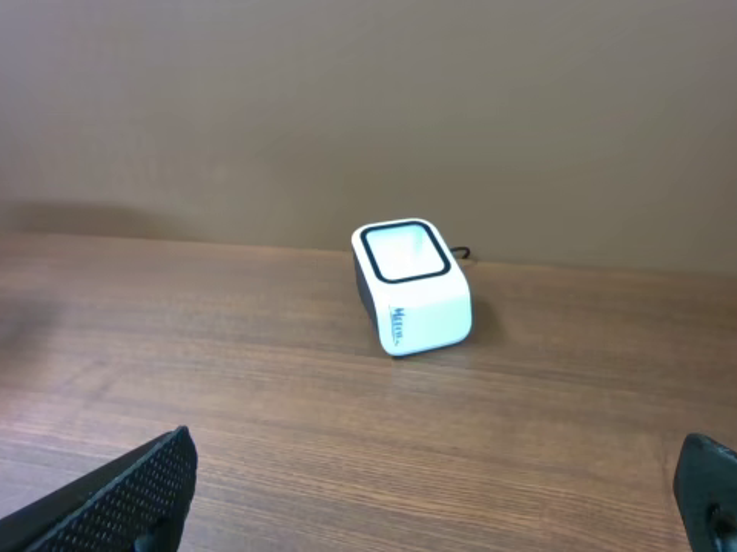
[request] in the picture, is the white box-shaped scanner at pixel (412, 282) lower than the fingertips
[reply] No.
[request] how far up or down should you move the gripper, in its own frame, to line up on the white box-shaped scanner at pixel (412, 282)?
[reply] 4.7 inches down.
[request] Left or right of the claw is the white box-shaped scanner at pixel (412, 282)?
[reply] Left.
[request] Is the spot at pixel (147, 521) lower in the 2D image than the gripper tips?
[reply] Yes.
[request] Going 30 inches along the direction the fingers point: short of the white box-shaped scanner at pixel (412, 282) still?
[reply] No.
